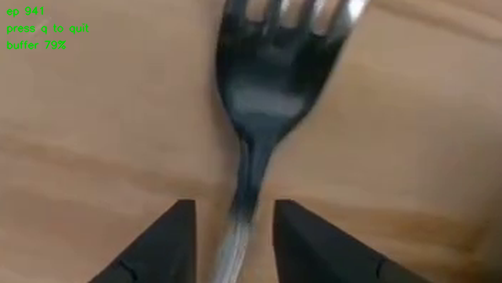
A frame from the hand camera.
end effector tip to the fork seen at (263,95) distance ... 1 inch
